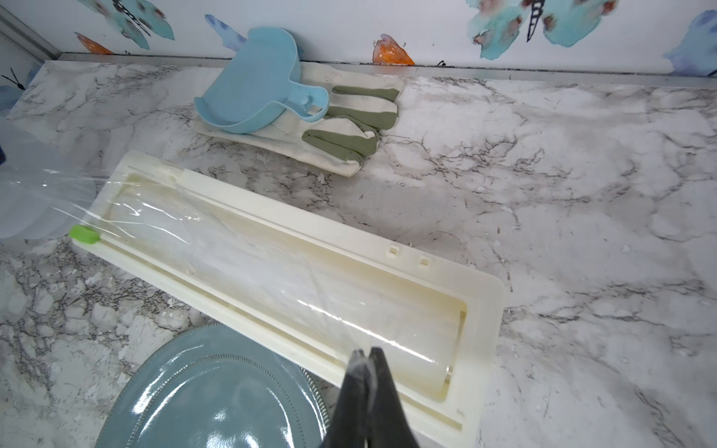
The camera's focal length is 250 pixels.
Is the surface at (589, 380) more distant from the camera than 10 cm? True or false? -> true
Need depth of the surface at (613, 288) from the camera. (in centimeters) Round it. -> It's 21 cm away.
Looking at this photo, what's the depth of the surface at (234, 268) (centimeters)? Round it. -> Roughly 18 cm from the viewpoint.
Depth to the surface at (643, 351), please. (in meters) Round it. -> 0.19 m.
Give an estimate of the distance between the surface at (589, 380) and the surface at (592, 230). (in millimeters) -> Straight line: 116 mm.
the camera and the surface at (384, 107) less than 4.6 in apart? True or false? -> false
